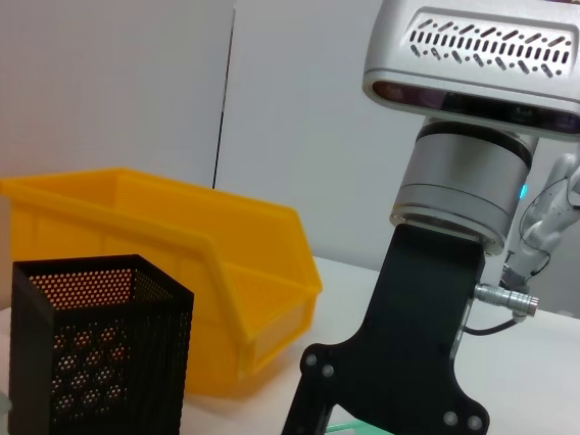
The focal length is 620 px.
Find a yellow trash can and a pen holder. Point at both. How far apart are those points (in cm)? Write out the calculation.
Yellow trash can: pixel (239, 250), depth ≈ 52.8 cm
Pen holder: pixel (100, 324), depth ≈ 28.9 cm
Gap across the image ≈ 5.7 cm
Depth gap = 52.8 - 28.9 = 23.9 cm
Distance = sqrt(gap across the image^2 + depth gap^2) = sqrt(5.7^2 + 23.9^2) = 24.6 cm
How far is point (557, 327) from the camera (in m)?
0.691
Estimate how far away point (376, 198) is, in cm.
80.1
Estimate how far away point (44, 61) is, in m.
0.515
